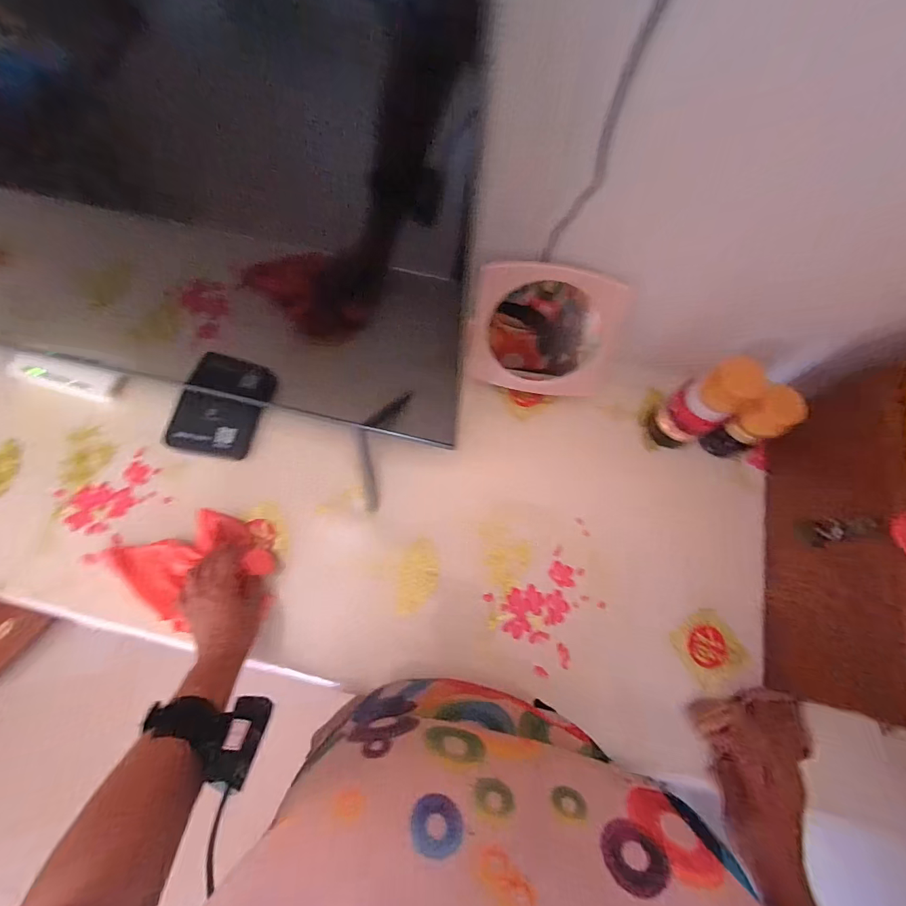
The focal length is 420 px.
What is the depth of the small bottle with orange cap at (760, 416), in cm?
54.2
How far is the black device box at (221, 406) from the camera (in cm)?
57.7
